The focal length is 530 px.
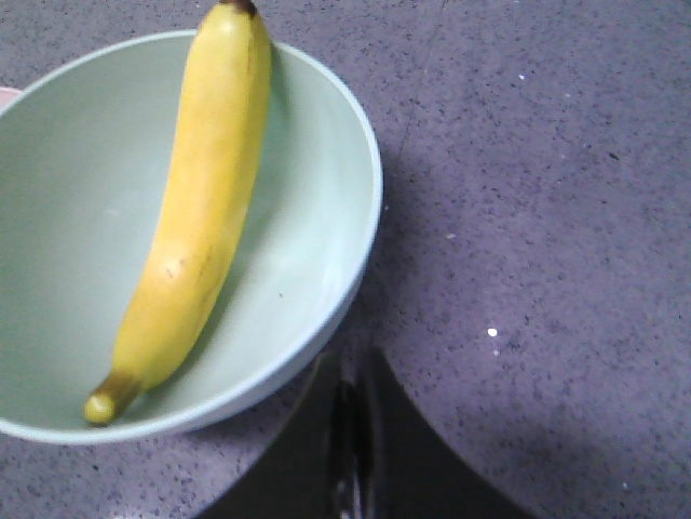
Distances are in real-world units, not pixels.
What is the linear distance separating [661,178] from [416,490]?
301 millimetres

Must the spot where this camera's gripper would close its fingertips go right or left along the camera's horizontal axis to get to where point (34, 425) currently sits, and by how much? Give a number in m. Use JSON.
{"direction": "left", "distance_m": 0.105}

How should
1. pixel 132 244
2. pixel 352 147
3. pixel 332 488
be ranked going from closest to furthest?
pixel 332 488, pixel 352 147, pixel 132 244

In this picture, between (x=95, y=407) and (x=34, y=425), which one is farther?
(x=95, y=407)

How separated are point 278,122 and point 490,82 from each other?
156 millimetres

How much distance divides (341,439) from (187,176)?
18.8 centimetres

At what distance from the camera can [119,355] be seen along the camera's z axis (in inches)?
9.34

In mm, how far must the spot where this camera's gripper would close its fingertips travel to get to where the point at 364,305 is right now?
169

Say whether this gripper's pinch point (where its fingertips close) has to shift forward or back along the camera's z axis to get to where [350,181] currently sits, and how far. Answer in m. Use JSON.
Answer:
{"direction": "forward", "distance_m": 0.136}

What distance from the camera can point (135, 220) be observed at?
305 mm

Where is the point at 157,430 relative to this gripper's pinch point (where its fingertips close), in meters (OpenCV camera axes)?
(-0.061, 0.026, 0.051)

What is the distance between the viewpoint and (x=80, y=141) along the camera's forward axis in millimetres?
279

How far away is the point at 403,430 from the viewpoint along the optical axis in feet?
0.264

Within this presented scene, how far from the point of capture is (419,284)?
0.288 m

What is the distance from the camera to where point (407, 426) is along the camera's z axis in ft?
0.269

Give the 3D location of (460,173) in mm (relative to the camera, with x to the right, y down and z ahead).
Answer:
(71, -44, 321)

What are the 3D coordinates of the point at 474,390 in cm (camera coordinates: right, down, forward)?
(6.4, 6.9, 25.8)

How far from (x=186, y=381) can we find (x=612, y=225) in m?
0.238

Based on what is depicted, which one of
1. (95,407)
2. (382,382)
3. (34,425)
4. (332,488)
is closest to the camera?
(332,488)

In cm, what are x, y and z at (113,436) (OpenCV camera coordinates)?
(-7.1, 5.9, 16.6)

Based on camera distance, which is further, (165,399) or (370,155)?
(165,399)

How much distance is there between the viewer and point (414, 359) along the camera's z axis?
0.269 metres

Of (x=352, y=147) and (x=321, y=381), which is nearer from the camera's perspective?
(x=321, y=381)

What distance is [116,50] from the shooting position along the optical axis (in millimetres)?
266

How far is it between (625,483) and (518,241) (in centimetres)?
12.5

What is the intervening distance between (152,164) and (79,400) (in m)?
0.138

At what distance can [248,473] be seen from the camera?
71 mm
